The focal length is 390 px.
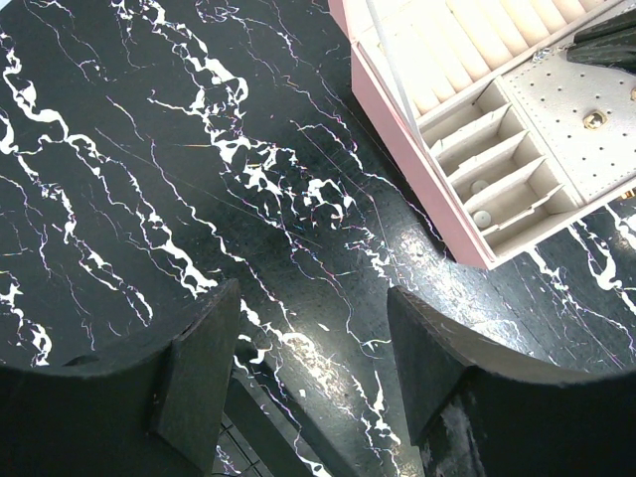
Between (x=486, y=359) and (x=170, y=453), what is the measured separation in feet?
0.224

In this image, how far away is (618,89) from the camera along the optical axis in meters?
0.238

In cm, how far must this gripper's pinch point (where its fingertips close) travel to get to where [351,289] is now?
18.2

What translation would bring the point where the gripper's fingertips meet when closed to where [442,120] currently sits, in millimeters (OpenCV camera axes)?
(88, -104, 120)

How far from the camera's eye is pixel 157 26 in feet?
1.126

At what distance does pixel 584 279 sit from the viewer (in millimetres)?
312

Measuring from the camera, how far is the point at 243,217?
13.23 inches

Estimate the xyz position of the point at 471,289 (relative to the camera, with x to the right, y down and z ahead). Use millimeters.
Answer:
(126, 39, 319)

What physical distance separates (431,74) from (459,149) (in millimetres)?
54

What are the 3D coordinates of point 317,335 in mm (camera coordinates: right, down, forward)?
(-2, 79, 330)

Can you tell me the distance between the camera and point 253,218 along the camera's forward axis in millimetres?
335

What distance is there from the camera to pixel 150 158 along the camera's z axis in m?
0.343

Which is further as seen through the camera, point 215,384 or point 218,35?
point 218,35

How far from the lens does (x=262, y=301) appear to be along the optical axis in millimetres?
334

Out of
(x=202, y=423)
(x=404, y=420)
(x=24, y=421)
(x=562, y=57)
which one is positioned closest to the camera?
(x=24, y=421)

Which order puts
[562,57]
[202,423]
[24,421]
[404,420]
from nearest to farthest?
[24,421]
[202,423]
[562,57]
[404,420]

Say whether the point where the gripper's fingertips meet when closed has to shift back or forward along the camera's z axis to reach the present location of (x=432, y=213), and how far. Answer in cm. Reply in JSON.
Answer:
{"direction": "forward", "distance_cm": 14.8}

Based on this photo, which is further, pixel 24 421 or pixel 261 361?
pixel 261 361

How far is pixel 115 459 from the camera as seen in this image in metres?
0.064

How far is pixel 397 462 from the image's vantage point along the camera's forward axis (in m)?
0.324

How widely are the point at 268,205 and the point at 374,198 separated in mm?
90

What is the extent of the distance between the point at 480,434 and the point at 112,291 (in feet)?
1.155

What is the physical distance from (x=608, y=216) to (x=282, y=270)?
0.271 metres

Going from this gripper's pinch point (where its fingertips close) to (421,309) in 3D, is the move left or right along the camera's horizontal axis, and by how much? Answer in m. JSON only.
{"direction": "right", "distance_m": 0.032}

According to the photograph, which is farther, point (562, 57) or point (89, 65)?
point (89, 65)

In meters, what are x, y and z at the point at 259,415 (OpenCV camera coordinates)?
(-0.052, 0.150, 0.334)

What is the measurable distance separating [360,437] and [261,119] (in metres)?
0.285
